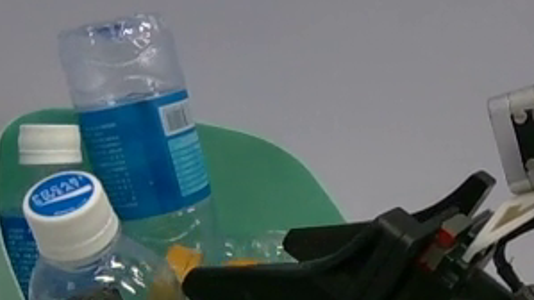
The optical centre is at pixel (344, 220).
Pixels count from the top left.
1. What is the camera-relative position of the blue-labelled bottle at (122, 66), in inches, with the axes x right, y down, z forward?
(-4.7, -3.2, 14.7)
